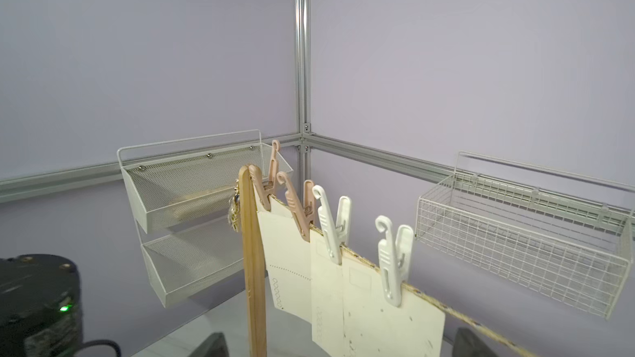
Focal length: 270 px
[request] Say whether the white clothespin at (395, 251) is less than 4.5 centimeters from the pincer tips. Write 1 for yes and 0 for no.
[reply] 0
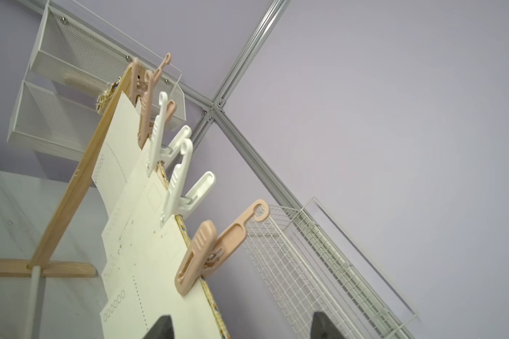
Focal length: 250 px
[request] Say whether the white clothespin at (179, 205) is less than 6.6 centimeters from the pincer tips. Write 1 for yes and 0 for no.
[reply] 0
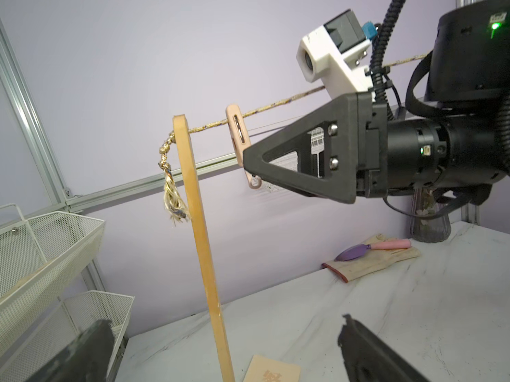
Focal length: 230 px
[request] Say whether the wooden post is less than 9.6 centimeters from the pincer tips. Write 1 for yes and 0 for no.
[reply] 0
